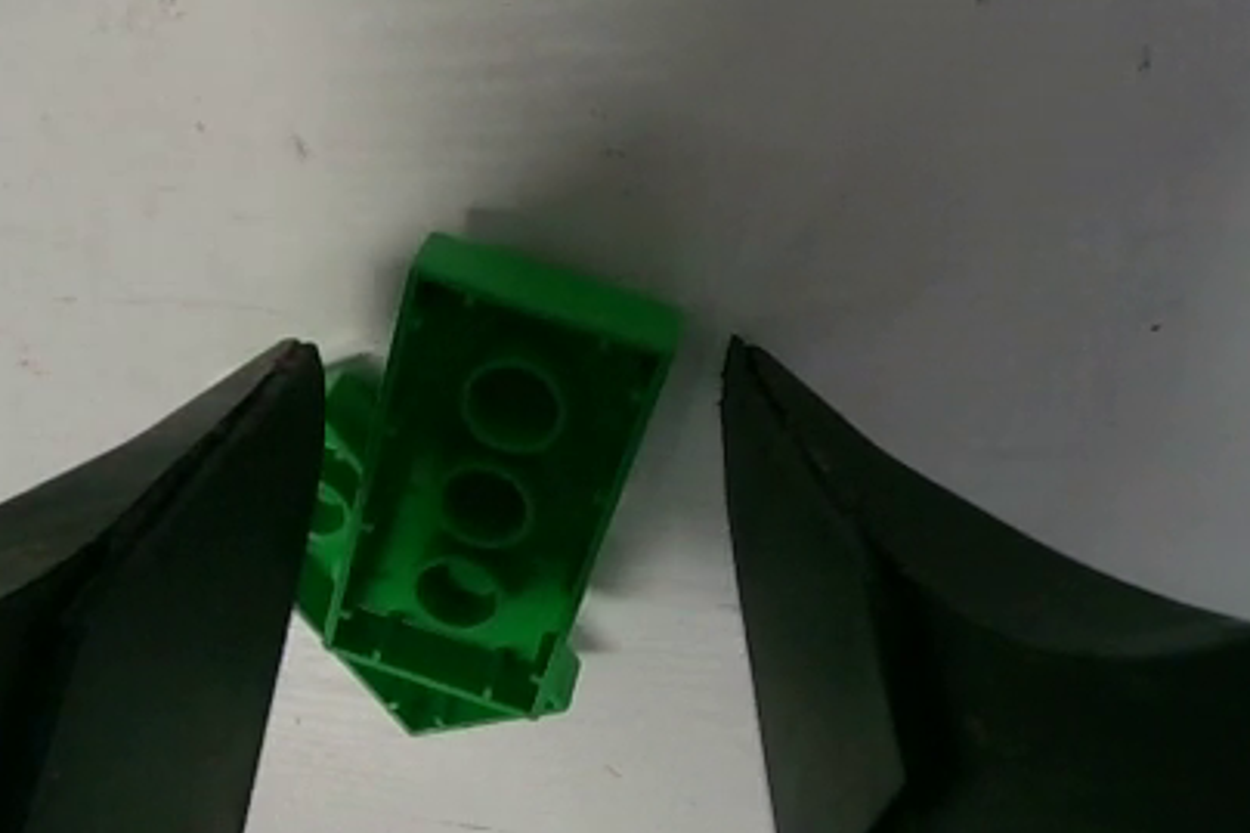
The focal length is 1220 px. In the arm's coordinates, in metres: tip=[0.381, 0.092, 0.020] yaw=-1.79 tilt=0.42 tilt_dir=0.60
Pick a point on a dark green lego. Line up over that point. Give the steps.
Dark green lego: pixel (481, 466)
Where the gripper would land: (522, 373)
Error right in the image ≈ -0.002 m
Error up in the image ≈ -0.008 m
Image right, in the arm's axes = (cos(yaw), sin(yaw)) = (cos(-1.79), sin(-1.79)) = (-0.217, -0.976)
Image up, in the arm's axes = (-sin(yaw), cos(yaw)) = (0.976, -0.217)
Move = error right · image right + error up · image up = -0.002 · (-0.217, -0.976) + (-0.008) · (0.976, -0.217) = (-0.007, 0.004) m
New position = tip + move = (0.381, 0.092) + (-0.007, 0.004) = (0.374, 0.096) m
Length of the move = √((-0.007)² + 0.004²) = 0.008 m
Lined up already (within 0.02 m)? 0.008 < 0.02, so yes
